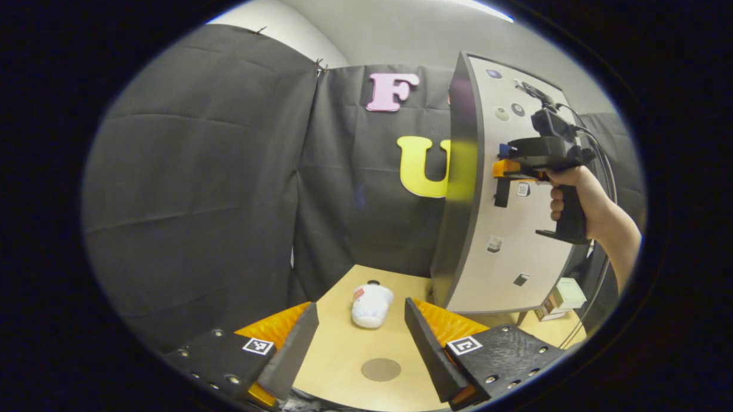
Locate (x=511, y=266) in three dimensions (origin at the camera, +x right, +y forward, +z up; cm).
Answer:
(38.5, 36.7, -18.0)

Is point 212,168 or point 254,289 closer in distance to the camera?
point 212,168

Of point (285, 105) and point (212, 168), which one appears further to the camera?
point (285, 105)

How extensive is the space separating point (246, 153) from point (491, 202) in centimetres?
102.8

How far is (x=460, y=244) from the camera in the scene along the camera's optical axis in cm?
43.8

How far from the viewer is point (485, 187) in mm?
370

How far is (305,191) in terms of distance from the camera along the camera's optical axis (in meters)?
1.172

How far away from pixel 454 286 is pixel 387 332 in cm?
27.0

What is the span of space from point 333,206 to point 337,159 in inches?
12.52

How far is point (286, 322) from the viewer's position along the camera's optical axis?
10.2 centimetres

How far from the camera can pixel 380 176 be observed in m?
1.018

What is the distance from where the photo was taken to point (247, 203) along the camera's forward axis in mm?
832

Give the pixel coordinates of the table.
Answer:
[333, 360]

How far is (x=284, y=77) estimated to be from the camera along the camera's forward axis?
0.856 metres

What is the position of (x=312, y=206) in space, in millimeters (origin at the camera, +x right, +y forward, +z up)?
(-342, 1175, -6)

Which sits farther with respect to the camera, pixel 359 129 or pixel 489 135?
pixel 359 129

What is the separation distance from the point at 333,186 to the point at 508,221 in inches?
36.48

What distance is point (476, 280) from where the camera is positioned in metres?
0.403
